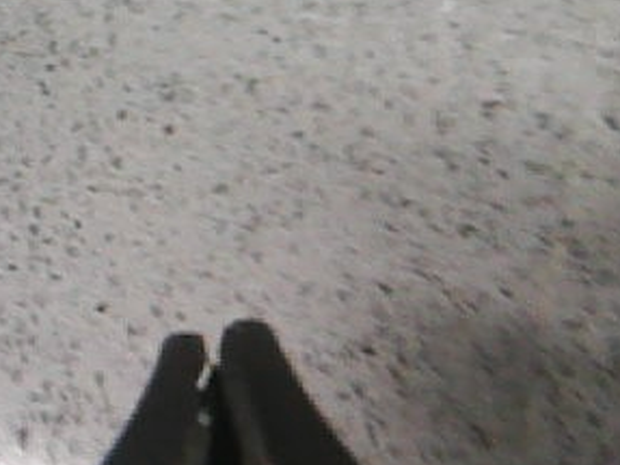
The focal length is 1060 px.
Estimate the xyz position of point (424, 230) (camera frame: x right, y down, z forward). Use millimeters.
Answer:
(21, -1, 204)

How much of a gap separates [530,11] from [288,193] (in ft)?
0.19

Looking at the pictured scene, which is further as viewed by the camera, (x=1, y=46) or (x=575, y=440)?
(x=1, y=46)

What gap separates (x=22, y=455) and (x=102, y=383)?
0.065 feet

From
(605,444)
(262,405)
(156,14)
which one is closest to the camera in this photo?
(262,405)

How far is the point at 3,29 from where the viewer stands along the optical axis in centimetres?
21.9

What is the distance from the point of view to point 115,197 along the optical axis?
0.21m

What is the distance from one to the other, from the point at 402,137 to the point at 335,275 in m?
0.03

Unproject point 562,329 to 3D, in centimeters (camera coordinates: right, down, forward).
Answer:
(4.5, 1.7, 19.9)

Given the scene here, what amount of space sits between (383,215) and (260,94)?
35mm

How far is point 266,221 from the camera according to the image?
207mm

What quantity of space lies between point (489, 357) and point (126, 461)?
4.78 inches

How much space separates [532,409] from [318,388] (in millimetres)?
38

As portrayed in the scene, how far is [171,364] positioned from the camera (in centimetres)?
10.5

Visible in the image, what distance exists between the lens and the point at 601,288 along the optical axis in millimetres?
200

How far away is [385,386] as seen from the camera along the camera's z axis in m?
0.20

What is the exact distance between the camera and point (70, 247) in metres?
0.21

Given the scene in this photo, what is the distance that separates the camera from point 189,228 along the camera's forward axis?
0.683 ft

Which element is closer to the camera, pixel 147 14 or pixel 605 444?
pixel 605 444

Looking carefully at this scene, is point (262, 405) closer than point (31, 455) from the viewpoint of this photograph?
Yes

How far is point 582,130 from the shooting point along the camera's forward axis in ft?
0.67

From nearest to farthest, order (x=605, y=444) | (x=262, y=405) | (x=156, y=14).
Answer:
(x=262, y=405), (x=605, y=444), (x=156, y=14)

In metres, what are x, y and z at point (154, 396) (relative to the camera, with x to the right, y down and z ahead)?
(-0.014, 0.015, 0.098)
